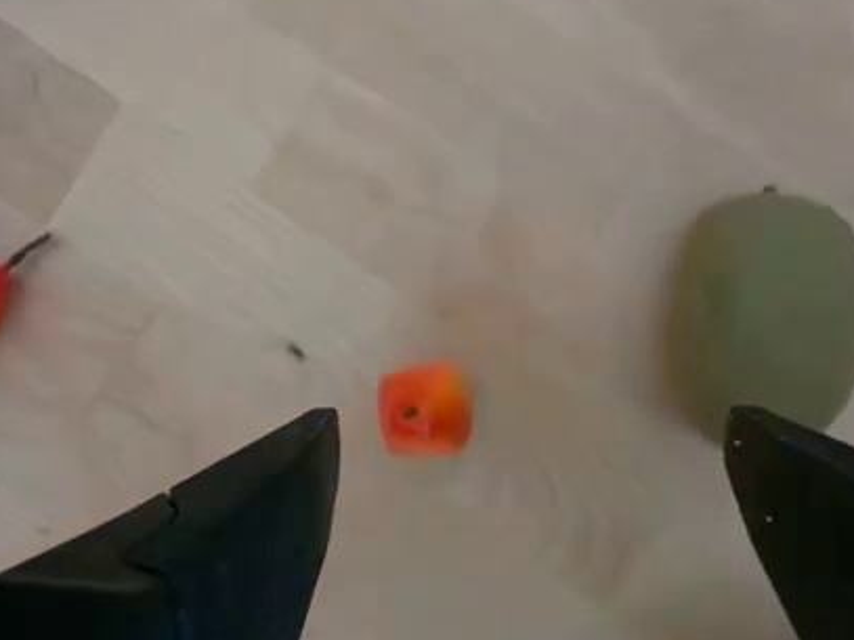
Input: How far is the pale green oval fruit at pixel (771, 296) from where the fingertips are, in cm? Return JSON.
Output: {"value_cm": 10.8}
